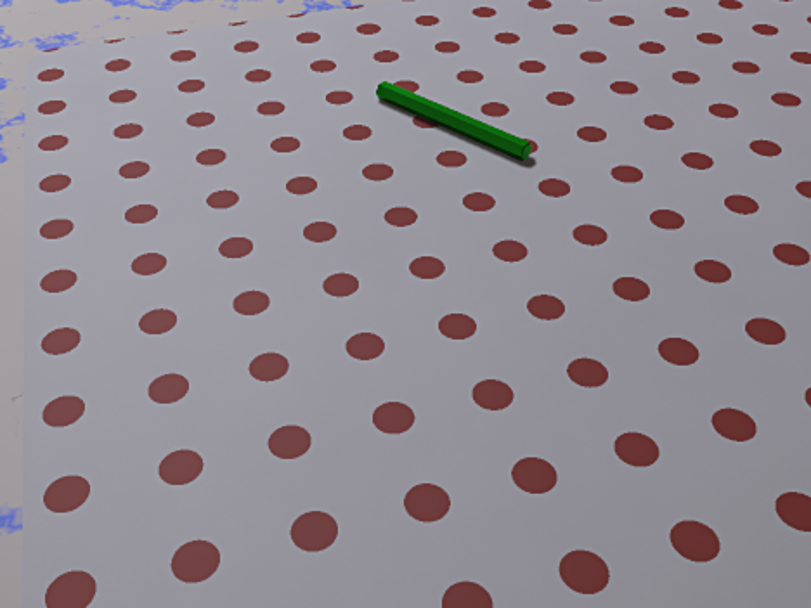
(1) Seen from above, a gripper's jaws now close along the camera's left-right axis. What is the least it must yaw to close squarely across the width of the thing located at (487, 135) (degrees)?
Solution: 50°
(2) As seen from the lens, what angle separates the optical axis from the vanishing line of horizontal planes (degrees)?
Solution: 42°
